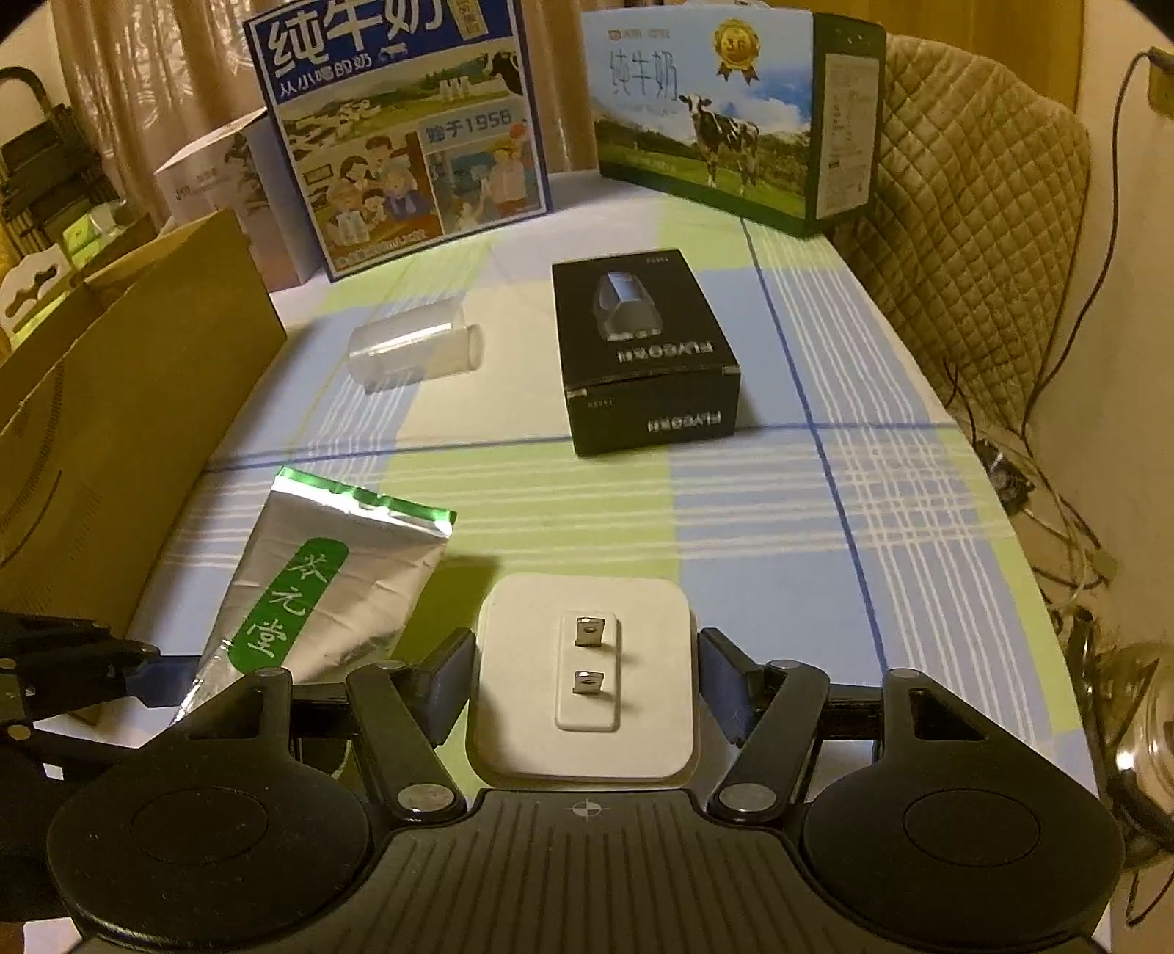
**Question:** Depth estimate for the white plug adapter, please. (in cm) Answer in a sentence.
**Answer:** Relative to the camera, the white plug adapter sits at a depth of 12.2 cm.

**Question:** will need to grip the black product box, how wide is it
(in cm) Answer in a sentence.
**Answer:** For the black product box, the width is 7.9 cm.

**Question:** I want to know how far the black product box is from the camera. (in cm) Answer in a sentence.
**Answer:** The range from the camera to the black product box is 24.3 cm.

